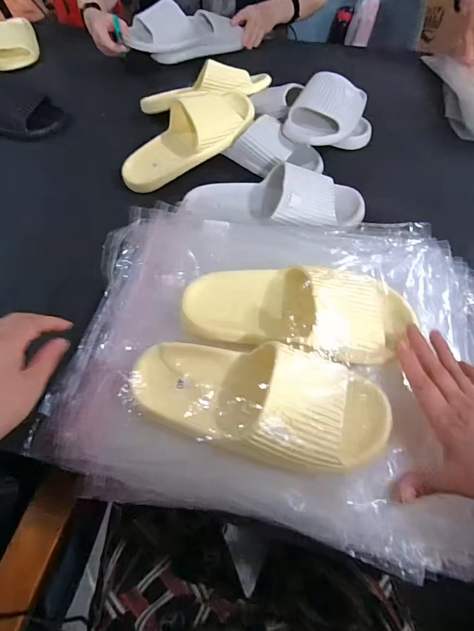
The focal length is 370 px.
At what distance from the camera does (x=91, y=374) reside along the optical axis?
0.423m

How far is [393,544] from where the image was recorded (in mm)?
347

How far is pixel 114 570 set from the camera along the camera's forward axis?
518 millimetres

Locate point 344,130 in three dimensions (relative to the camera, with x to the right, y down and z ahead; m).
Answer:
(0.175, -0.305, 0.567)

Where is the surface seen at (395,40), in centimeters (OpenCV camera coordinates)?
(55.3, -96.5, 117.2)

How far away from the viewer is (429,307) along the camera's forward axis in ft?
1.394

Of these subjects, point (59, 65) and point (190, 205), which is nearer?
point (190, 205)

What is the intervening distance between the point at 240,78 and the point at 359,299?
512 mm

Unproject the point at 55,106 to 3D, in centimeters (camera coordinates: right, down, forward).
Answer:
(-38.9, -45.2, 72.4)

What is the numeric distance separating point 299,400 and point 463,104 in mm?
676

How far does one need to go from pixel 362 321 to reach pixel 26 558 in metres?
0.502

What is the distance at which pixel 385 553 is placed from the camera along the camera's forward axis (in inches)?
13.56

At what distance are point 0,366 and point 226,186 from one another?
39.8cm

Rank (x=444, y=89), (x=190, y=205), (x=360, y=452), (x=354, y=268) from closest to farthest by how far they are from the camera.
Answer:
1. (x=360, y=452)
2. (x=354, y=268)
3. (x=190, y=205)
4. (x=444, y=89)

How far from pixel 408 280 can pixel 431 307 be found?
4.0 centimetres

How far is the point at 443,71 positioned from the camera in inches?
27.86

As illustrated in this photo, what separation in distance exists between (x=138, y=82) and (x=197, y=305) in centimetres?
68.9

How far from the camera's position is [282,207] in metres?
0.504

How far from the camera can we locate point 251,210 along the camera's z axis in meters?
0.554

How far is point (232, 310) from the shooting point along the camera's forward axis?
434mm

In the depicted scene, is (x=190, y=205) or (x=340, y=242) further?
(x=190, y=205)

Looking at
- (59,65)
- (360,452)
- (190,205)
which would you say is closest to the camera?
(360,452)

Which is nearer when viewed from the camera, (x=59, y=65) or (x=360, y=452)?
(x=360, y=452)
